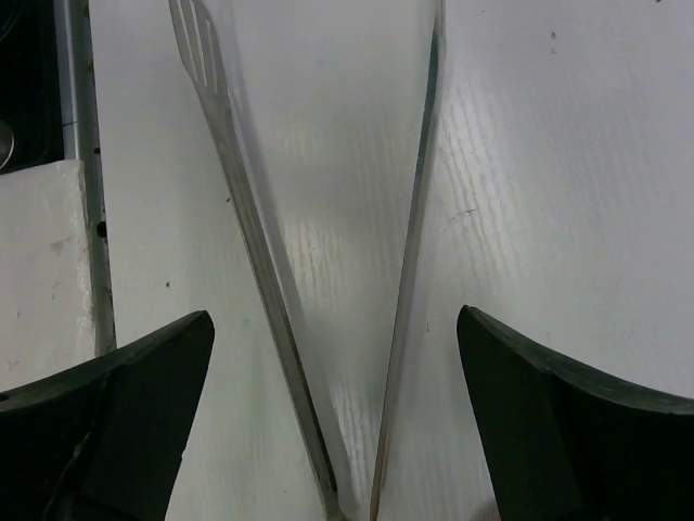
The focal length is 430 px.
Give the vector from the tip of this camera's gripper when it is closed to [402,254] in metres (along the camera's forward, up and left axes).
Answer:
(0.045, 0.023, -0.029)

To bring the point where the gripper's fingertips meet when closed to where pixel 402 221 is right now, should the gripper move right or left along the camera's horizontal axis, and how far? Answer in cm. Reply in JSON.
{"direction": "right", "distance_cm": 3.0}

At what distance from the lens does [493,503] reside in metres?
0.177

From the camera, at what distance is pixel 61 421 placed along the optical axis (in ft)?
0.238

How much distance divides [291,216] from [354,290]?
0.047 metres

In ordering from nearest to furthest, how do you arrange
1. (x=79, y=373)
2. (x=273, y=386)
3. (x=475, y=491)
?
1. (x=79, y=373)
2. (x=475, y=491)
3. (x=273, y=386)

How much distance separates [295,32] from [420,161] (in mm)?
94

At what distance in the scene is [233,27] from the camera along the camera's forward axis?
8.75 inches

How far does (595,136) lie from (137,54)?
23.6cm

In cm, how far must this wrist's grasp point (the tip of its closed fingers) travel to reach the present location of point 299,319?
5.5

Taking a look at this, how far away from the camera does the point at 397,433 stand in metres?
0.187

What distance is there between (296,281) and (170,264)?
6.8 cm

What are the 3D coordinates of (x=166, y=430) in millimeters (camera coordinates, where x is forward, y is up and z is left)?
(112, -44, 48)

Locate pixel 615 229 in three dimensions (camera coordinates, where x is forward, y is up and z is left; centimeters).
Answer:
(17.6, 1.4, -11.1)

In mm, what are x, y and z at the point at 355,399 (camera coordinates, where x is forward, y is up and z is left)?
(193, -61, -3)

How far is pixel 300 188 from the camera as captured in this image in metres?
0.207

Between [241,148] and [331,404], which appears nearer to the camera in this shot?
[331,404]

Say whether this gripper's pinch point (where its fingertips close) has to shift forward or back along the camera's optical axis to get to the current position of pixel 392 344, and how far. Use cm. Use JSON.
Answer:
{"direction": "forward", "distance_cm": 4.2}

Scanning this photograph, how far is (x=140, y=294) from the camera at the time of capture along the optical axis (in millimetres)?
219

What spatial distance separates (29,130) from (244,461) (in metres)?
0.216

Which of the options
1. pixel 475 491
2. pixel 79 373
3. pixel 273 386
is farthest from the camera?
pixel 273 386

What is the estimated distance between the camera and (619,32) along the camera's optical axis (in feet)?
0.600

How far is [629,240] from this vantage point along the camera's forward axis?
175mm

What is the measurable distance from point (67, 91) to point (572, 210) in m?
0.268

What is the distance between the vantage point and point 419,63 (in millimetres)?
200

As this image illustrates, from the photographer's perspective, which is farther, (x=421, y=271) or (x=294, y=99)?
(x=294, y=99)
